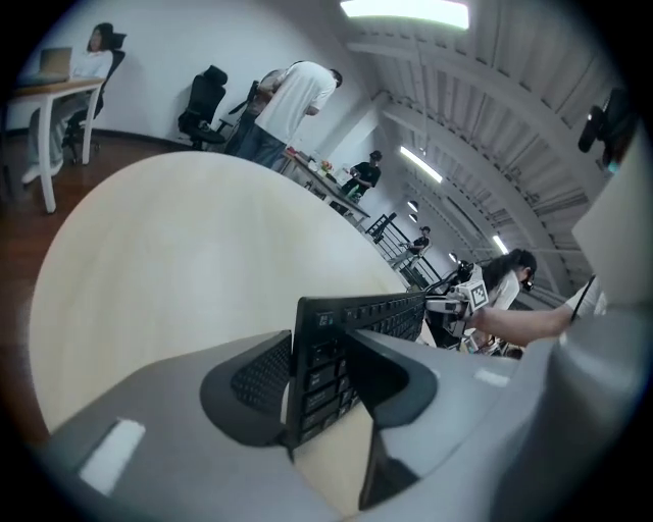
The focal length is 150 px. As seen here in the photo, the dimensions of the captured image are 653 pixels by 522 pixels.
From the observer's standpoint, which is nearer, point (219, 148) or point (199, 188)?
point (199, 188)

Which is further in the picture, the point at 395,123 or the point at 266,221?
the point at 395,123

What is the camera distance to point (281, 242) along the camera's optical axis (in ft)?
1.012

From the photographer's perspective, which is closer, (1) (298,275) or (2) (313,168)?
(1) (298,275)

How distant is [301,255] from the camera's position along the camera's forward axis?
12.78 inches

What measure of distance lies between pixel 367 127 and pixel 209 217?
3.599m

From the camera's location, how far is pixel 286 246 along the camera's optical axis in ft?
1.016

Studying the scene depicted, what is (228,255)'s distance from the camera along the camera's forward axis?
199 mm

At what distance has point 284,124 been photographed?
96.5 centimetres

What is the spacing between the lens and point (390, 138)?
10.464 ft

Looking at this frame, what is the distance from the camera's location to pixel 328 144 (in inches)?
102.00

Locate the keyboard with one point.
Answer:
(323, 342)

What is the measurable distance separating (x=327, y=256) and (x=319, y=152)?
312.7 cm

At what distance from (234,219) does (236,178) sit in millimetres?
186

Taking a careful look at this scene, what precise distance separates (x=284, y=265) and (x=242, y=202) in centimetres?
17.9

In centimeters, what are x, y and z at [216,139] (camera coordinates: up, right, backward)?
(135.3, -120.1, -124.4)

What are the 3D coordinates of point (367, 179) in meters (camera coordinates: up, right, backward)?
(1.304, 0.702, -2.290)

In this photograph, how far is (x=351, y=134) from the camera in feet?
7.978
